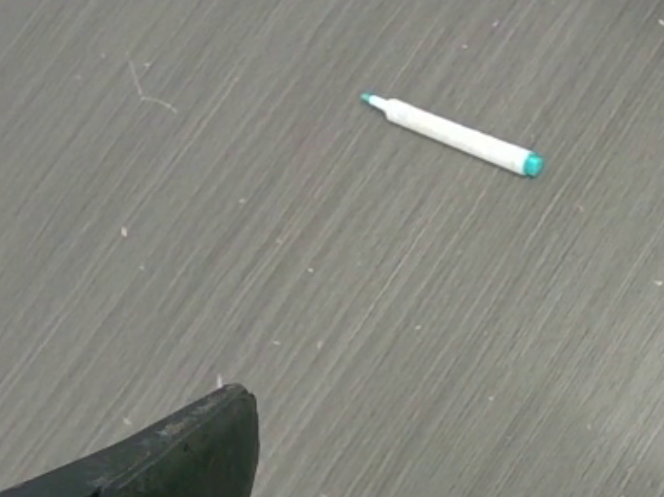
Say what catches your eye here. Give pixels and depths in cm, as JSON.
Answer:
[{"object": "white pen", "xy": [455, 135], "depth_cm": 40.1}]

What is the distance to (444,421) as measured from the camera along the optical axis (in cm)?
35.8

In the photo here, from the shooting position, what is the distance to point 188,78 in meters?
0.491

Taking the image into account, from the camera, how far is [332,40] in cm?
46.0

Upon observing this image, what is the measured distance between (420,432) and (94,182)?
25.9cm

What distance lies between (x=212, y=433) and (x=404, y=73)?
33.9 cm

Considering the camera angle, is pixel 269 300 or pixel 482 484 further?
pixel 269 300

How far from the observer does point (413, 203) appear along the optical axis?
40.5cm

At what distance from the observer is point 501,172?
1.282 ft

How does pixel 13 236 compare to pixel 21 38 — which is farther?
pixel 21 38

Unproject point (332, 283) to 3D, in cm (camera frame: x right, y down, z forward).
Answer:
(0.1, 1.9, 40.7)

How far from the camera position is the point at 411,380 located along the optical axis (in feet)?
1.220

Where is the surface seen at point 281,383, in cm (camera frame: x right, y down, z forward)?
(-2.5, 7.1, 39.8)

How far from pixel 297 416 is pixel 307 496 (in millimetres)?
41

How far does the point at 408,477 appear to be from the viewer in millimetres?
356

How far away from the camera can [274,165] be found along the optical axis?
1.464ft

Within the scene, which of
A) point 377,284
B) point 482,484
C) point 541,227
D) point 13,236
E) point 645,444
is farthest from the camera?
point 13,236

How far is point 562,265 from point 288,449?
0.167m
